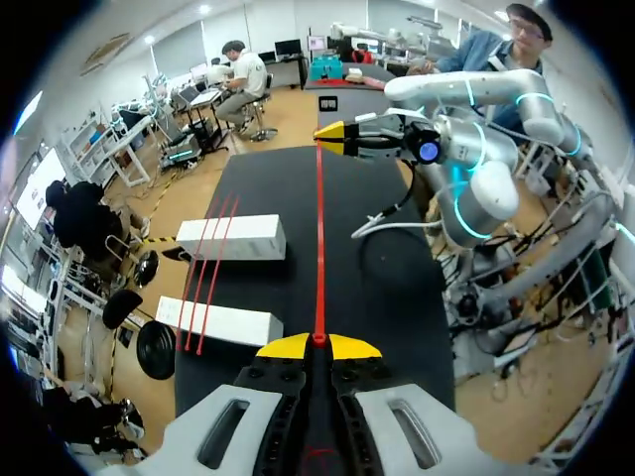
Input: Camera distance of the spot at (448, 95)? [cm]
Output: 39.1 cm from the camera.
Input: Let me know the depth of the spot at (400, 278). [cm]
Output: The camera is 49.5 cm from the spot at (400, 278).
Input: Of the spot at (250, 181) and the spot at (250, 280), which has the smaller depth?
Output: The spot at (250, 280) sits closer.
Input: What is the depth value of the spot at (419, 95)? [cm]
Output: It's roughly 41.8 cm from the lens.
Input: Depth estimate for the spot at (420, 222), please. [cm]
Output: Its depth is about 58.0 cm.
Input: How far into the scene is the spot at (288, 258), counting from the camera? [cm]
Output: Depth: 53.6 cm.
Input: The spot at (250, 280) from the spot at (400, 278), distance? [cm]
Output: I'd say 37.6 cm.
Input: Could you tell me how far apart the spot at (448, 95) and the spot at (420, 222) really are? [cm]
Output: I'd say 40.0 cm.
